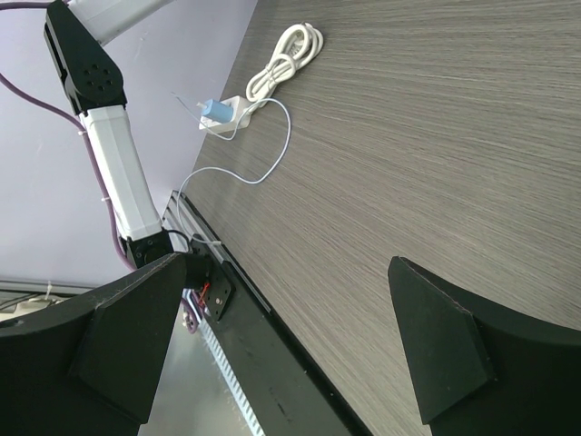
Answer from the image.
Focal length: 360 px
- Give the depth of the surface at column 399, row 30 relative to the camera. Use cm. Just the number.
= 40.6
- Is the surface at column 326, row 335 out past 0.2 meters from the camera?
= Yes
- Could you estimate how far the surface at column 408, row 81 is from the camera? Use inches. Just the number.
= 15.0
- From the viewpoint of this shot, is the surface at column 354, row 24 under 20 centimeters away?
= No
